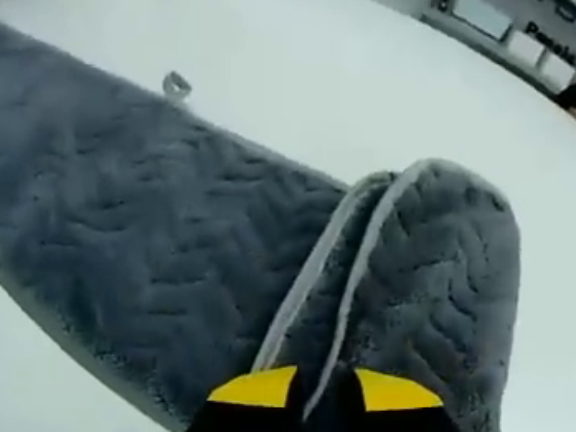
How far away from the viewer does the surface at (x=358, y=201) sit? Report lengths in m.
0.175 m.
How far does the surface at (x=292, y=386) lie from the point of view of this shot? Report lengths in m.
0.099 m.
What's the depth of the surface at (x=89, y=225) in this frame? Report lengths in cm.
15.9 cm.
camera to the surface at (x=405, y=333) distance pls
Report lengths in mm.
139 mm.
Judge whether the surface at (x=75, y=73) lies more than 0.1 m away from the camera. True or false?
True.
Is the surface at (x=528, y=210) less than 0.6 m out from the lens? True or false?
True.
